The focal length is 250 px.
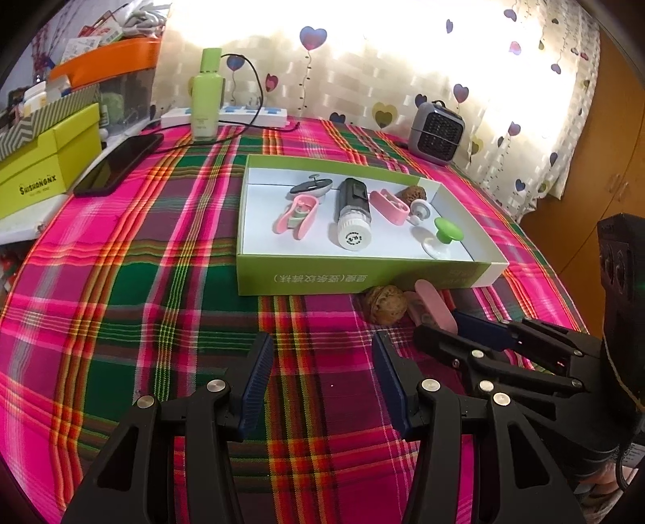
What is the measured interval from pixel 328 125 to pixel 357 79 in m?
0.16

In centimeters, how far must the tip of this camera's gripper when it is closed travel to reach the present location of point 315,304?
3.5

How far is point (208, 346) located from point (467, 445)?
170mm

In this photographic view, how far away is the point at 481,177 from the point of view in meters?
0.69

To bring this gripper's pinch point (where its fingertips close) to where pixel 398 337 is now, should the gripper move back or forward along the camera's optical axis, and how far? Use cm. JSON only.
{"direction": "forward", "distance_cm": 2.6}

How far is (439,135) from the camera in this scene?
0.42 m

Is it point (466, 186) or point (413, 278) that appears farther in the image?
point (466, 186)

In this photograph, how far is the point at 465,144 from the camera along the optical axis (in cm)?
57.3

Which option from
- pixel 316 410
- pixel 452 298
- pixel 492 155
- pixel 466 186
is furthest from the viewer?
pixel 492 155

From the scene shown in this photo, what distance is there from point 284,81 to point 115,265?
541 millimetres

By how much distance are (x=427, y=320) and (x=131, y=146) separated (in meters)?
0.42

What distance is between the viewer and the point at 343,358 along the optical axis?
140mm

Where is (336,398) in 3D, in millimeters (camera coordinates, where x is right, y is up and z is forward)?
(7, -67, 122)

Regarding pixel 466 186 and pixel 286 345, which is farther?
pixel 466 186

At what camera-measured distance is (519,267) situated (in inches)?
10.49

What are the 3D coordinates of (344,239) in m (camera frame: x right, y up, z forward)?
(0.018, 0.028, 0.192)

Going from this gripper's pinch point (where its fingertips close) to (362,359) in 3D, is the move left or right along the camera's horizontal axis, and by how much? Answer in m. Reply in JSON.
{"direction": "right", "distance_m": 0.024}

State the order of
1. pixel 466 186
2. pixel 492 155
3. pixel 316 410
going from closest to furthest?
pixel 316 410
pixel 466 186
pixel 492 155

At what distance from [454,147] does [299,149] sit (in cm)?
35.4

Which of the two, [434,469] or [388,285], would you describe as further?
[388,285]

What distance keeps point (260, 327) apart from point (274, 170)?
0.539 ft

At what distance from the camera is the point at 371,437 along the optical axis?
109 mm

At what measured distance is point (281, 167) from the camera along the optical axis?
0.23m

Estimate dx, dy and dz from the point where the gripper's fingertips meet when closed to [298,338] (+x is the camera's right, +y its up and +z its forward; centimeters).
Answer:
(-1.3, -0.3, 1.2)

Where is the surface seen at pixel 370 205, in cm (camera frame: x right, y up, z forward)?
(5.3, 7.5, 26.0)

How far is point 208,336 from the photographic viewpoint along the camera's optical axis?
13.0 cm

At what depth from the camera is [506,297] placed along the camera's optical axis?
8.46 inches
